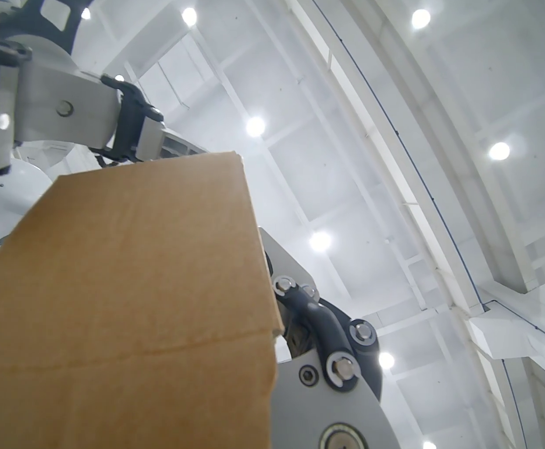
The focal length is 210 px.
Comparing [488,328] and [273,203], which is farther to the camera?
[273,203]

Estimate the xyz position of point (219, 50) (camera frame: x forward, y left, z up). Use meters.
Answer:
(4.927, 1.267, 4.230)

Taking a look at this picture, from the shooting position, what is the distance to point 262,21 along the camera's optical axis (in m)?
4.542

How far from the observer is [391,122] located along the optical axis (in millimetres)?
4312

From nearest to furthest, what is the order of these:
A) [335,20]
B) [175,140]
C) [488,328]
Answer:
[175,140] → [488,328] → [335,20]

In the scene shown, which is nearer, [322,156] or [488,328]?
[488,328]

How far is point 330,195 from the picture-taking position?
5129 mm

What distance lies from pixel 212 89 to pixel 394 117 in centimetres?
424.1

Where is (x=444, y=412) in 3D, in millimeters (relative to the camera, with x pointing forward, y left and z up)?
(3487, -3175, -3456)

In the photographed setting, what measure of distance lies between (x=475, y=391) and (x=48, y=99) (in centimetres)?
577.4

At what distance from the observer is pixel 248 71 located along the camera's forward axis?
16.237 ft

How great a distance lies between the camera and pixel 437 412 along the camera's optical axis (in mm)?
3512

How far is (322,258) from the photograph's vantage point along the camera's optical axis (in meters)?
5.355

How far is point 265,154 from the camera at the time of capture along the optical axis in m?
5.134

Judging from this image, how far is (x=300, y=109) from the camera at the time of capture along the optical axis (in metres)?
4.951

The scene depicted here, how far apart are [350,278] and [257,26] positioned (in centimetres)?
634.2

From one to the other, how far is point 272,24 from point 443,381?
8049 millimetres

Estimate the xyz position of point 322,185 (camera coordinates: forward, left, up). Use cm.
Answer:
(511.4, -121.1, 94.0)

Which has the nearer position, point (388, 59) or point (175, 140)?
point (175, 140)

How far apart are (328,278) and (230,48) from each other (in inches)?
240.17

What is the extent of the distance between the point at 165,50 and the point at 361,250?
275.72 inches

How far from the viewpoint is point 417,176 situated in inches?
169.59

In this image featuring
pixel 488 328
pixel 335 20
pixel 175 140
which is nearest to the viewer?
pixel 175 140
